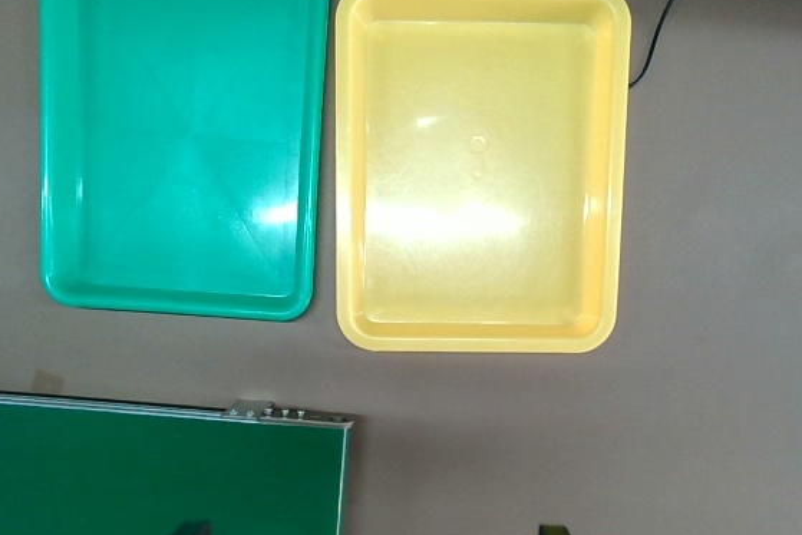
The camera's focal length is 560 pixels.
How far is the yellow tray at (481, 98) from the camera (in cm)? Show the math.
True span: about 26.2 cm
Opposite edges: (337, 171), (621, 171)
Apparent span = 621 - 337 = 284 px
Distance from the camera = focal length * true span / apparent span = 560 * 26.2 / 284 = 51.7 cm
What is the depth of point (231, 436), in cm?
48.7
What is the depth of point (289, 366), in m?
0.553
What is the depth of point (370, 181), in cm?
53.3
